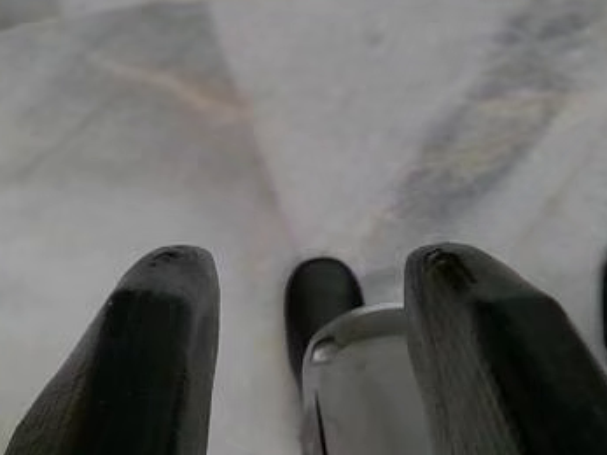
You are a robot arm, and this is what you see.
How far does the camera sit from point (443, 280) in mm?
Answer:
85 millimeters or so.
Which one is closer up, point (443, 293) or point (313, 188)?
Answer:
That would be point (443, 293).
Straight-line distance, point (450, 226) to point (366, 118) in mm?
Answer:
My estimate is 122 millimeters.
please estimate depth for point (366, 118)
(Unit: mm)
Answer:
Roughly 641 millimeters from the viewpoint.
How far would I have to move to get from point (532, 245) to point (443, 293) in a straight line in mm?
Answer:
About 590 millimeters.
